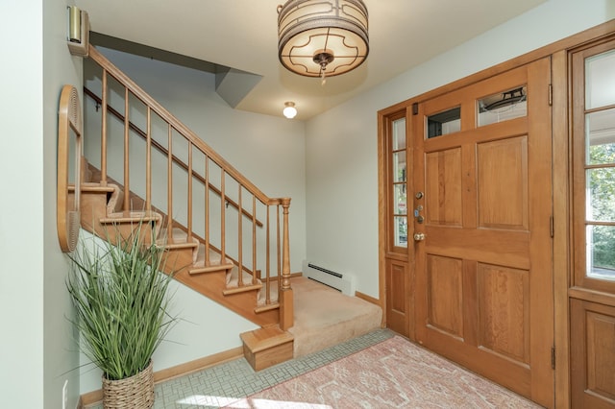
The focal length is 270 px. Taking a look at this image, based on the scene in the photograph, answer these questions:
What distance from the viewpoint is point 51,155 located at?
1172 millimetres

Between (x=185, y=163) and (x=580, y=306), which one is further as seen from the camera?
(x=185, y=163)

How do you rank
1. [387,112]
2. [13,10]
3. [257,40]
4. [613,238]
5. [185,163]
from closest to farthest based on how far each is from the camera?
[13,10]
[613,238]
[257,40]
[387,112]
[185,163]

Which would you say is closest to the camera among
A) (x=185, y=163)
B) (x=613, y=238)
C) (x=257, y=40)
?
(x=613, y=238)

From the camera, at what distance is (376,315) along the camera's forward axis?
262cm

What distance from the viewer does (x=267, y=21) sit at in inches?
69.2

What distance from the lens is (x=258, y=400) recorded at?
1.68 meters

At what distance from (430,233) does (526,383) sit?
1111 millimetres

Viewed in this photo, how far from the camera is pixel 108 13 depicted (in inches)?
66.9

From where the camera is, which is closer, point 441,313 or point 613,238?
point 613,238

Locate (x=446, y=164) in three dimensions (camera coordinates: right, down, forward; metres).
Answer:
(1.11, -0.32, 2.12)

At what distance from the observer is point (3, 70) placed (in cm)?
104

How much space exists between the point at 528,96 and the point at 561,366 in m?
1.64

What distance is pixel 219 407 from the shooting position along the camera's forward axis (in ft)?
5.35

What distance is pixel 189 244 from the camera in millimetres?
1954

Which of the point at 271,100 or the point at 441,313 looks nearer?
the point at 441,313

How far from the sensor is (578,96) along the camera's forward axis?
1505 mm

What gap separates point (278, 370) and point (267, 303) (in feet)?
1.66

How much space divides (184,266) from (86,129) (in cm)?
191

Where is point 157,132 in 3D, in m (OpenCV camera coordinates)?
(-1.71, -0.82, 3.01)

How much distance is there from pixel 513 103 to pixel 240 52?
79.7 inches

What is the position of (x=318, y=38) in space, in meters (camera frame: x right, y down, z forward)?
(0.05, -0.75, 1.20)

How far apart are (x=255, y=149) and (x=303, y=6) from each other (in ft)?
8.61
